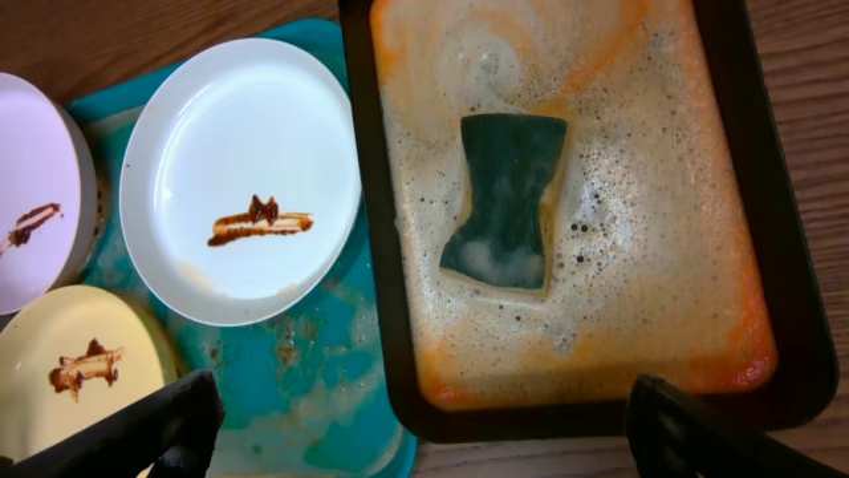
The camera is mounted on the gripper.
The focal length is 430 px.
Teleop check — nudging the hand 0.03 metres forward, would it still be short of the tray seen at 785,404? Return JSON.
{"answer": true}
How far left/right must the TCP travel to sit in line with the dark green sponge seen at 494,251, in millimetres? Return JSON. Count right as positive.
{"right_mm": 36}
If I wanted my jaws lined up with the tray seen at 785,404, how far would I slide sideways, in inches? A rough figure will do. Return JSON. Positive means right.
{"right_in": 6}
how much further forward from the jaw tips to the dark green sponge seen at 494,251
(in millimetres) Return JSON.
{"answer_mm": 121}
